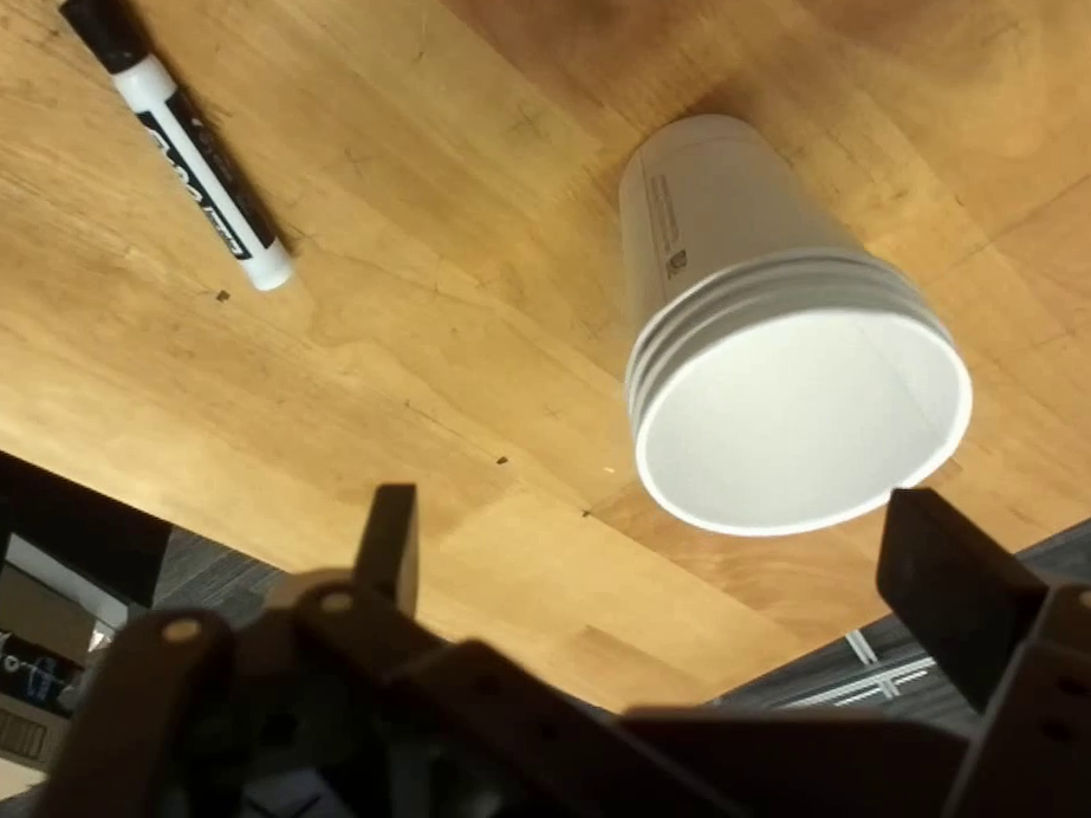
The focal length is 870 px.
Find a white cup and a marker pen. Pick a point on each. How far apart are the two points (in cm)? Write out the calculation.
White cup: at (798, 376), depth ≈ 25.4 cm
Marker pen: at (93, 6), depth ≈ 26.6 cm
Gap in the image plane ≈ 24.0 cm
Depth gap = 26.6 - 25.4 = 1.2 cm
Total distance = √(gap in the image plane² + depth gap²) = √(24.0² + 1.2²) = 24.0 cm
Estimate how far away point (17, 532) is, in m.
1.069
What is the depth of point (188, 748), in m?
0.092
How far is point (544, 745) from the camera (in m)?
0.082
